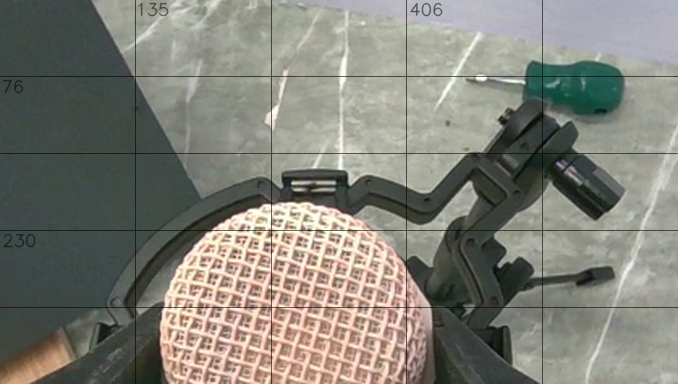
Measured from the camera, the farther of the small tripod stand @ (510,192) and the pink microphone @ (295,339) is the small tripod stand.
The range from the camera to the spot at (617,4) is 17in.
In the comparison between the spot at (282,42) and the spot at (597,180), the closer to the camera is the spot at (597,180).
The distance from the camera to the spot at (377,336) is 4in.
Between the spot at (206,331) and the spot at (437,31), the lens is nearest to the spot at (206,331).
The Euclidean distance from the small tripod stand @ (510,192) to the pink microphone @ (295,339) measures 4in.
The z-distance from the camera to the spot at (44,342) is 16in.
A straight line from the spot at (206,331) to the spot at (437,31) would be 16in long.
